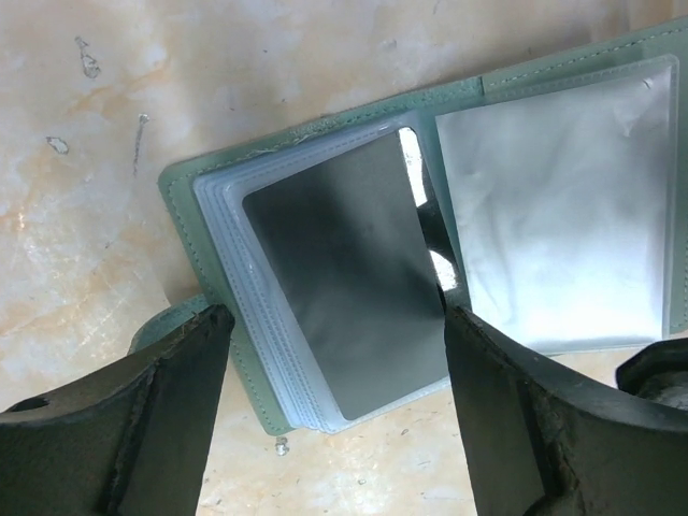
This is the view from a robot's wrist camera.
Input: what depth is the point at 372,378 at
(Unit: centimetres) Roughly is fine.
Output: about 16 centimetres
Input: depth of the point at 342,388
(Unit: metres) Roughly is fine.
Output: about 0.16 metres
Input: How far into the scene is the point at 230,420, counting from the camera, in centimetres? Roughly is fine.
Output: about 17 centimetres
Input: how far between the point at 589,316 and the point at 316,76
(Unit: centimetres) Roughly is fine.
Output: about 12 centimetres
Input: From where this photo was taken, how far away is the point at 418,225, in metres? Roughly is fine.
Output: about 0.15 metres
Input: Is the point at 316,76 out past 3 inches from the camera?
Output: yes
